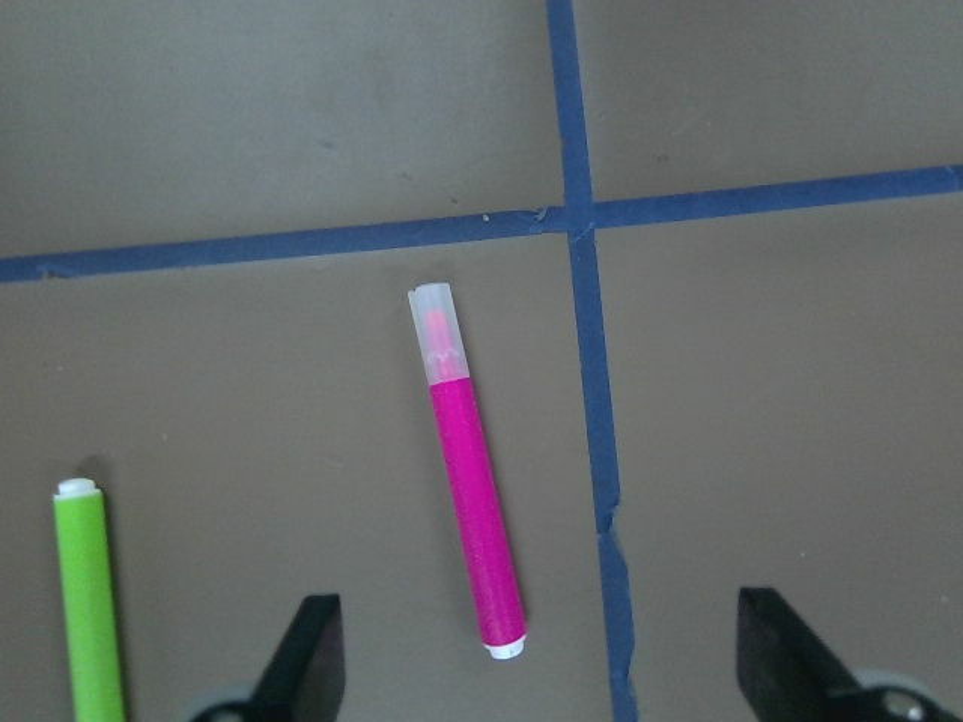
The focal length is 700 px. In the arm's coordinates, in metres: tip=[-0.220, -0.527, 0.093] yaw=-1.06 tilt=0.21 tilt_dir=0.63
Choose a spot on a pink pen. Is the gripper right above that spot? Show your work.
Pink pen: at (486, 549)
Where the gripper would land: (525, 547)
Gap right in the image: about -0.014 m
Gap up in the image: about 0.001 m
Image right, in the arm's axes = (cos(yaw), sin(yaw)) = (cos(-1.06), sin(-1.06)) = (0.489, -0.872)
Image up, in the arm's axes = (-sin(yaw), cos(yaw)) = (0.872, 0.489)
Move = gap right * image right + gap up * image up = -0.014 * (0.489, -0.872) + 0.001 * (0.872, 0.489) = (-0.006, 0.013) m
Target = tip + move = (-0.220, -0.527) + (-0.006, 0.013) = (-0.226, -0.514) m
Length of the move = sqrt((-0.006)^2 + 0.013^2) = 0.014 m
Lined up (within 0.02 m)? 0.014 < 0.02, so yes
